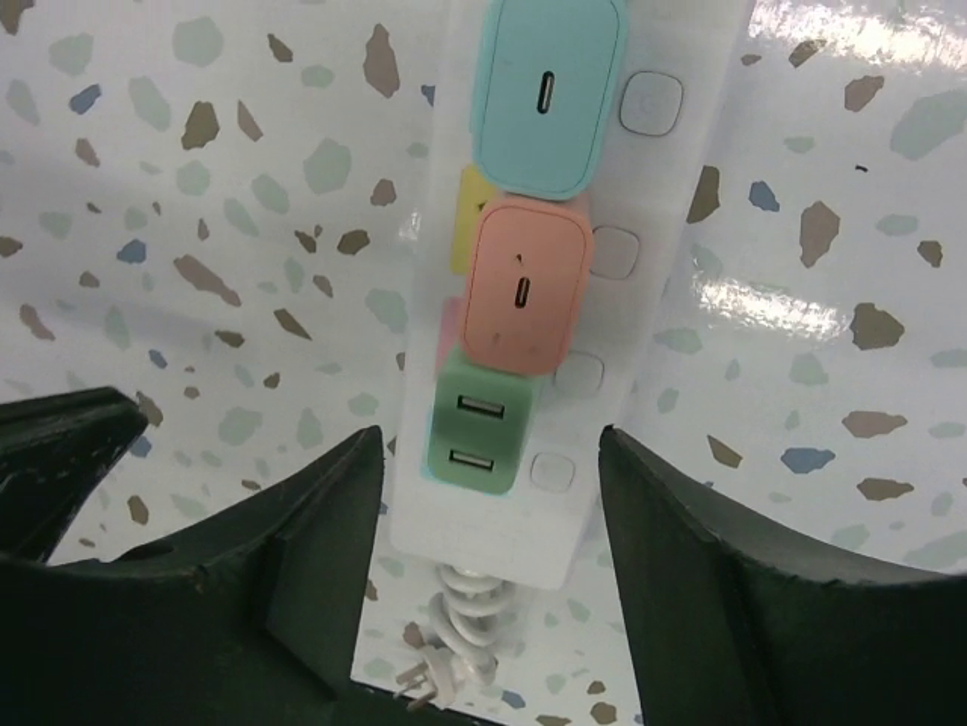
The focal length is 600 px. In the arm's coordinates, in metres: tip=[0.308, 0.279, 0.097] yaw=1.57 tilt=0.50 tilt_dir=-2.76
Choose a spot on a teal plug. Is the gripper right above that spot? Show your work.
Teal plug: at (485, 407)
Going straight down, the gripper lands at: (497, 425)
Offset right in the image ≈ -0.003 m
Offset up in the image ≈ 0.005 m
Image right, in the arm's axes = (cos(yaw), sin(yaw)) = (cos(1.57), sin(1.57)) = (0.001, 1.000)
Image up, in the arm's axes = (-sin(yaw), cos(yaw)) = (-1.000, 0.001)
Move = offset right × image right + offset up × image up = -0.003 × (0.001, 1.000) + 0.005 × (-1.000, 0.001) = (-0.005, -0.003) m
Goal = tip + move = (0.308, 0.279) + (-0.005, -0.003) = (0.303, 0.276) m
Distance to move = √((-0.005)² + (-0.003)²) = 0.006 m
Lined up (within 0.02 m)? 0.006 < 0.02, so yes
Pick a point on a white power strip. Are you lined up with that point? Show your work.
White power strip: at (522, 536)
Going straight down, the gripper lands at: (497, 425)
Offset right in the image ≈ -0.001 m
Offset up in the image ≈ -0.076 m
Image right, in the arm's axes = (cos(yaw), sin(yaw)) = (cos(1.57), sin(1.57)) = (0.001, 1.000)
Image up, in the arm's axes = (-sin(yaw), cos(yaw)) = (-1.000, 0.001)
Move = offset right × image right + offset up × image up = -0.001 × (0.001, 1.000) + (-0.076) × (-1.000, 0.001) = (0.076, -0.001) m
Goal = tip + move = (0.308, 0.279) + (0.076, -0.001) = (0.384, 0.278) m
Distance to move = √(0.076² + (-0.001)²) = 0.076 m
Lined up (within 0.02 m)? 0.076 ≥ 0.02, so no
